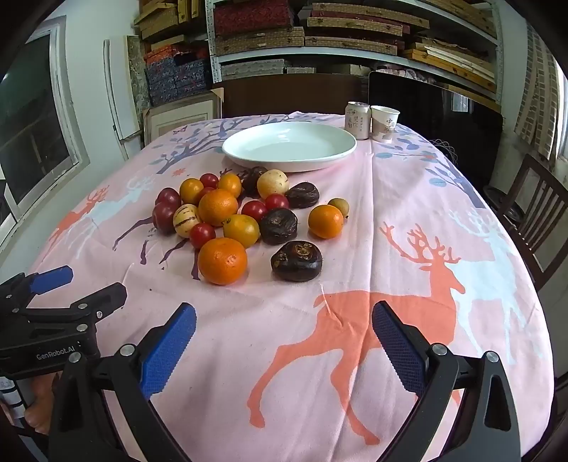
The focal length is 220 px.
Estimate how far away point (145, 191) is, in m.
0.35
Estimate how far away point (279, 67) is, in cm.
99.3
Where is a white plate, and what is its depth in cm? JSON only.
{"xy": [287, 146], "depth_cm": 42.3}
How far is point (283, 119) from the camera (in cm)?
58.7
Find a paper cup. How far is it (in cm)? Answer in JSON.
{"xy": [383, 116], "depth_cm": 40.4}
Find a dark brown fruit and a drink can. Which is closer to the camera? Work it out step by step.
Dark brown fruit: pixel (304, 194), depth ≈ 26.2 cm
Drink can: pixel (358, 113), depth ≈ 42.2 cm
Comparison: 26.2 < 42.2
Answer: dark brown fruit
